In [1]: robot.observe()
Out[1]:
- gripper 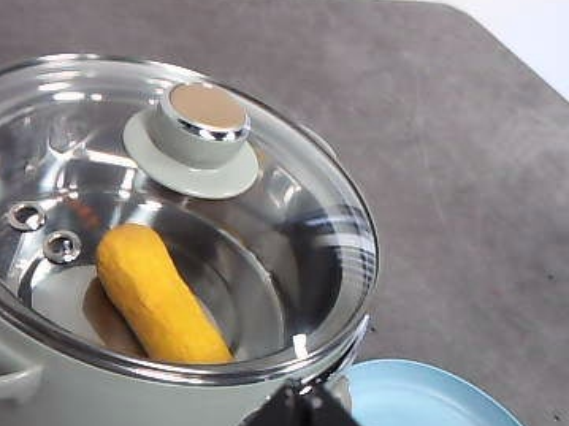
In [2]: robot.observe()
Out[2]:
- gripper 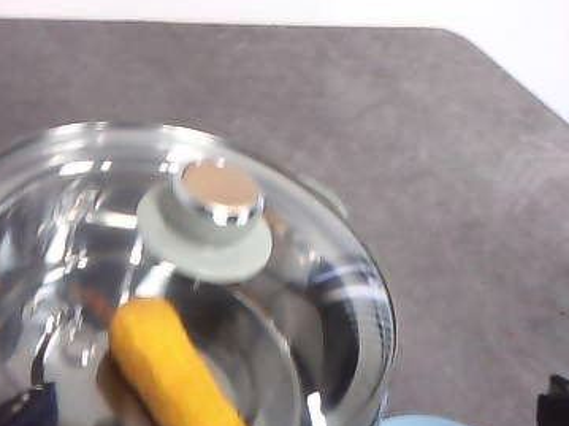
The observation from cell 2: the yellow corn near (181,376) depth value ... 0.402 m
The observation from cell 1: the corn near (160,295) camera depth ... 0.408 m
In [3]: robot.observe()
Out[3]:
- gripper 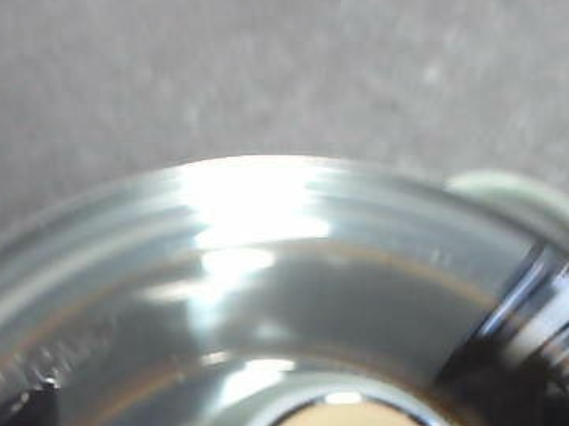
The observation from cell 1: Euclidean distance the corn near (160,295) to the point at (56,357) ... 0.115 m
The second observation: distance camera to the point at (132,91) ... 0.742 m
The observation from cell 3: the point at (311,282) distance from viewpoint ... 0.227 m
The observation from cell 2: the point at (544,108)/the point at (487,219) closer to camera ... the point at (487,219)
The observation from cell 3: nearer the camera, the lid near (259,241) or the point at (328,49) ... the lid near (259,241)
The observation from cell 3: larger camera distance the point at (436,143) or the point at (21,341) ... the point at (436,143)
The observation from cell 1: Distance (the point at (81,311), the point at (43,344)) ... 0.149 m
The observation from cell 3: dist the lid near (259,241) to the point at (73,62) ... 0.268 m
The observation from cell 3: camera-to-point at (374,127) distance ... 0.428 m
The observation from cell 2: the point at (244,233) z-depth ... 0.350 m
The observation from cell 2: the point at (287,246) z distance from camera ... 0.457 m
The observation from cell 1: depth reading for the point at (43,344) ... 0.295 m
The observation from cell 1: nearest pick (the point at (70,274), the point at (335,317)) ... the point at (335,317)
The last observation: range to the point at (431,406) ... 0.229 m
